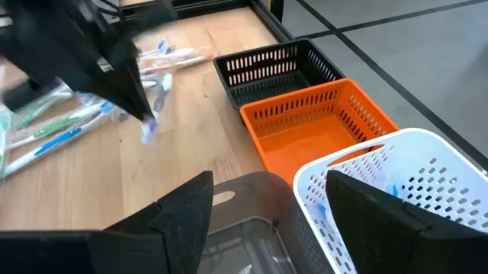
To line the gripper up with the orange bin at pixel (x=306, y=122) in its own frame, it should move 72 mm to the right and 43 mm down.
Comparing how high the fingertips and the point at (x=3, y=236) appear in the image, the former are higher.
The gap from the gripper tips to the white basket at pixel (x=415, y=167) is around 204 mm.
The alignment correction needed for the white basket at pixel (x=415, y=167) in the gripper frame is 157 mm to the right and 56 mm down.
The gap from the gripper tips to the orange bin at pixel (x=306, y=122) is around 243 mm.
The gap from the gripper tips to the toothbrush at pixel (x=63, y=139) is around 335 mm.
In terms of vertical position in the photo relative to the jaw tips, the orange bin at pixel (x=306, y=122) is further up.
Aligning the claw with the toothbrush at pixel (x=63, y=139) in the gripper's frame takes 254 mm to the left and 61 mm down.
